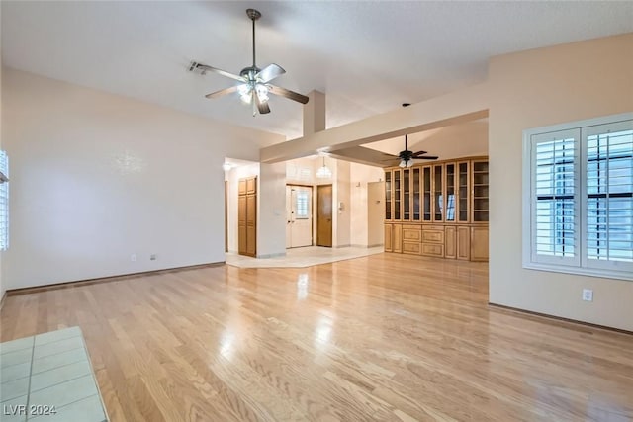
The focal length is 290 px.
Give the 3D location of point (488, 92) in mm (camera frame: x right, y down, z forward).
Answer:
(2071, -1433, 3471)

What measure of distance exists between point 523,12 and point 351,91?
280cm

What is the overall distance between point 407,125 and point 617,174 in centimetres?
223

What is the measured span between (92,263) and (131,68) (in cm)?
320

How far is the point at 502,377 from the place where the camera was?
2.07m

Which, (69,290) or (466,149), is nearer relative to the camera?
(69,290)

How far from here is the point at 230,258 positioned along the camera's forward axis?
23.7ft

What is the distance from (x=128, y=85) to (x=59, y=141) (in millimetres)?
1367

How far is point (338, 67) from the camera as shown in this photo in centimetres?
431

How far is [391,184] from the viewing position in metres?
8.38

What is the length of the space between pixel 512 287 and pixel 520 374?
1.58 m

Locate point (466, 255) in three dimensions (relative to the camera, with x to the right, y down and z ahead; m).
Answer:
(3.63, 1.08, 6.97)

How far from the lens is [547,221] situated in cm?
319

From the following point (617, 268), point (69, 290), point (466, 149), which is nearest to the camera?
point (617, 268)

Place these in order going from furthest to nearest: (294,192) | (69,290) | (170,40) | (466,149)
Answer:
(294,192)
(466,149)
(69,290)
(170,40)

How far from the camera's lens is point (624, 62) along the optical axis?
9.16 ft

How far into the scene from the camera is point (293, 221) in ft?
32.0

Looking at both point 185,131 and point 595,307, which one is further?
point 185,131

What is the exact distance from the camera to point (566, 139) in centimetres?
307

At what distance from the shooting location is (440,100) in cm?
373

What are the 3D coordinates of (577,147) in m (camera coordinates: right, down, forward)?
(2.73, -0.66, 3.02)

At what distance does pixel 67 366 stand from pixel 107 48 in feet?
13.1

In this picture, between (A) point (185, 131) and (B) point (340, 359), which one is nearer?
(B) point (340, 359)
